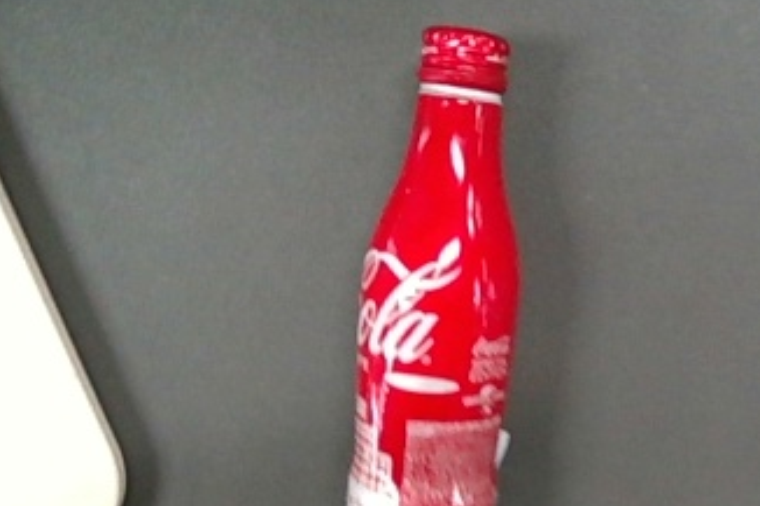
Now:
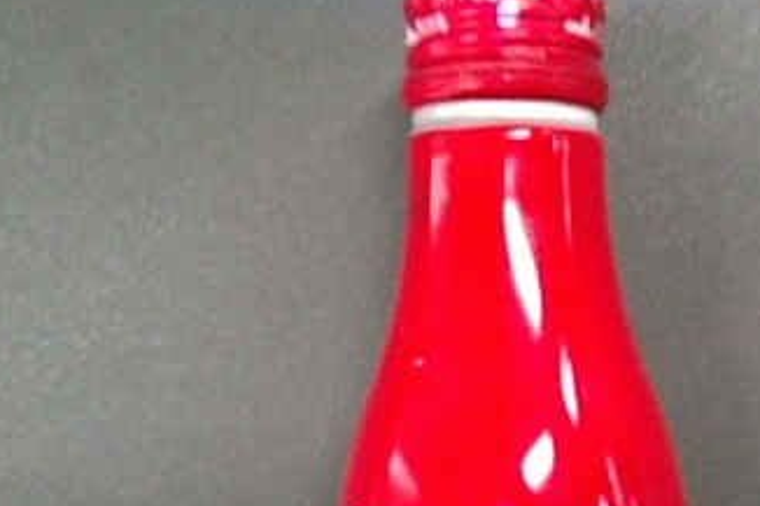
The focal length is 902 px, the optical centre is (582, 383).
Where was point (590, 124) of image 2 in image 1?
[497, 100]
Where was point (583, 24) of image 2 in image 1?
[495, 57]
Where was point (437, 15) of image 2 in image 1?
[433, 46]
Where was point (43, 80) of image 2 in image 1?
[254, 33]
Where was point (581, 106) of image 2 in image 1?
[492, 92]
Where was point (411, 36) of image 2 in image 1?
[423, 50]
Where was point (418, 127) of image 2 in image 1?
[421, 90]
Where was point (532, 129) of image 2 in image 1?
[468, 100]
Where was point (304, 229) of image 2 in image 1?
[368, 123]
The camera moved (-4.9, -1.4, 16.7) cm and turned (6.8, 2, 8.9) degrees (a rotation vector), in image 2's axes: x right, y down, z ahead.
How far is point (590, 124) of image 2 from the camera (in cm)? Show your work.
Same point in image 1: (497, 100)
Lens distortion: small
With the camera's turn undone = (497, 100) rotated by (-6.8, -2, -8.9) degrees = (434, 231)
Parallax in x = 434 - 590 = -156 px
Pixels from centre = 434 - 582 = -148 px
Depth = (focal length * move right - pixels from centre * move ahead) / parallax = (902 * (-4.9) - (-148) * 16.7) / (-156) = (-4419.8 - (-2471.6)) / (-156) = -1948.2 / (-156) = 12.5 cm
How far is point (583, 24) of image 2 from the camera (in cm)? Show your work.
Same point in image 1: (495, 57)
Lens distortion: small
With the camera's turn undone = (495, 57) rotated by (-6.8, -2, -8.9) degrees = (427, 191)
Parallax in y = 191 - 24 = 167 px
Pixels from centre = 191 - 383 = -192 px
Depth = (focal length * move down - pixels from centre * move ahead) / parallax = (902 * (-1.4) - (-192) * 16.7) / 167 = (-1262.8 - (-3206.4)) / 167 = 1943.6 / 167 = 11.6 cm
